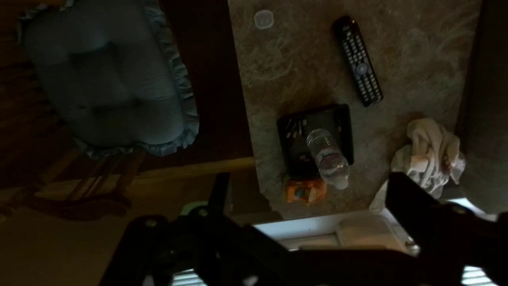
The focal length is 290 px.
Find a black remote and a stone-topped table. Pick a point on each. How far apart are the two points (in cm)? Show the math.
Black remote: pixel (358, 61), depth ≈ 63.7 cm
Stone-topped table: pixel (420, 55), depth ≈ 66.2 cm
Difference in the image plane ≈ 15.1 cm
Depth difference = 66.2 - 63.7 = 2.5 cm
Straight-line distance = √(difference in the image plane² + depth difference²) = √(15.1² + 2.5²) = 15.3 cm
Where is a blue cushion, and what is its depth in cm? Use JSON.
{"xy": [107, 79], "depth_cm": 78.4}
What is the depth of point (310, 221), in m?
0.961
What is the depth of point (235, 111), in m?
1.254
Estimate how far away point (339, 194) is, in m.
0.855
